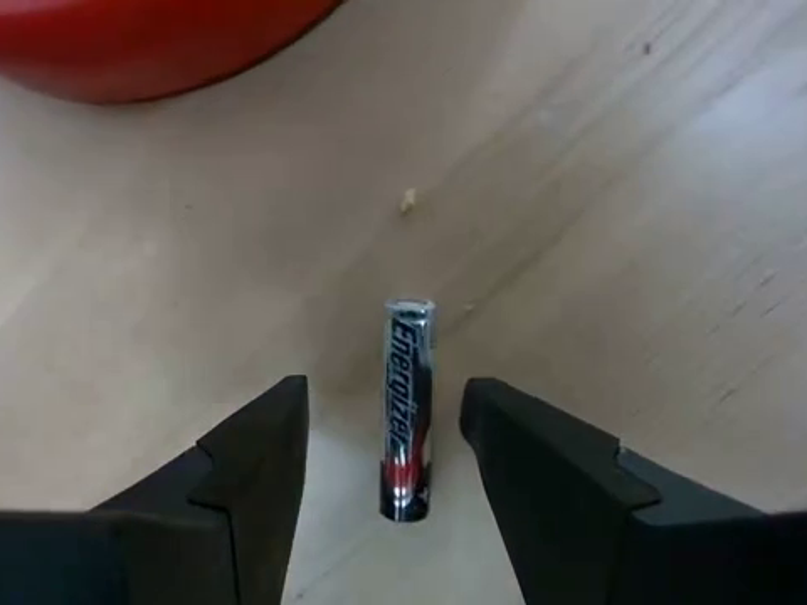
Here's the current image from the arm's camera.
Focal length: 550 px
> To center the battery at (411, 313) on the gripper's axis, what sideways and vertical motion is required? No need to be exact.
0 centimetres right and 2 centimetres up should do it.
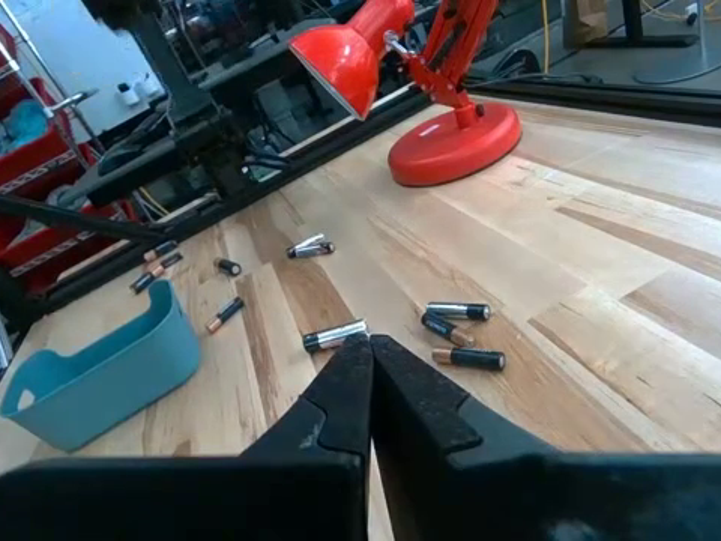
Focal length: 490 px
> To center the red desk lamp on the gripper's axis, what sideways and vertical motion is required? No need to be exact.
12 centimetres right and 0 centimetres up should do it.
